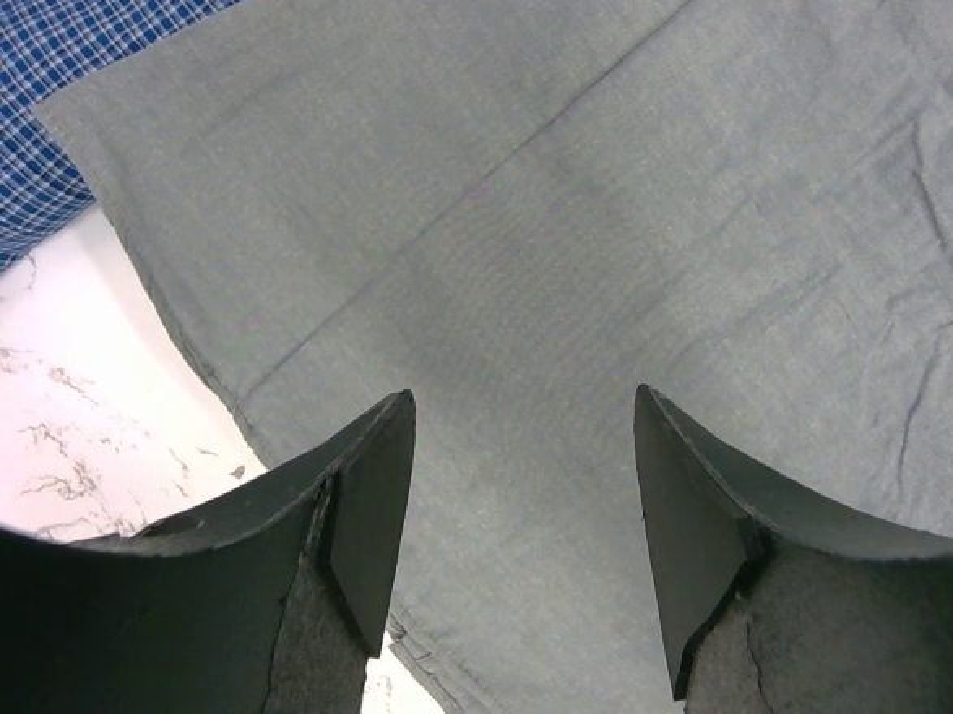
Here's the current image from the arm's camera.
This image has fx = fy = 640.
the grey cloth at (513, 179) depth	10.4 inches
